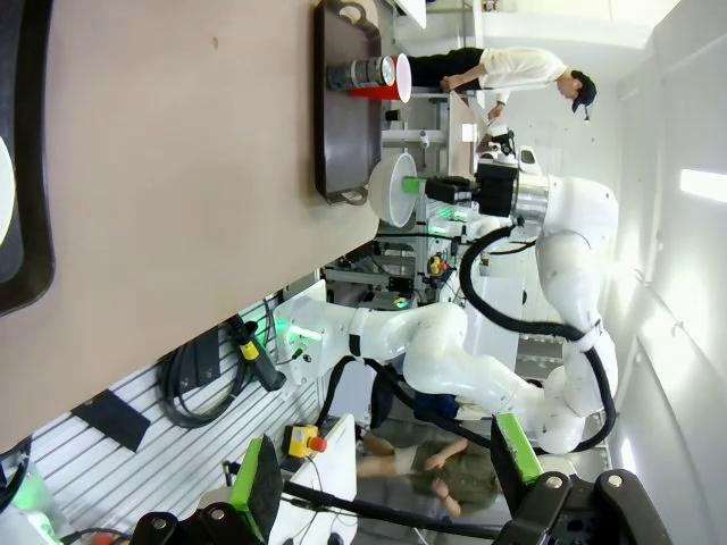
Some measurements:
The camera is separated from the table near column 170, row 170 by 441 millimetres.
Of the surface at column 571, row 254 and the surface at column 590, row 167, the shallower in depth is the surface at column 571, row 254.
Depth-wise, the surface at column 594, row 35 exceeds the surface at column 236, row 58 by 2212 millimetres.
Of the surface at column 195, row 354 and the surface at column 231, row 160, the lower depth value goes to the surface at column 231, row 160.
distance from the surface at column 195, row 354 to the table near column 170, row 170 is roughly 348 millimetres
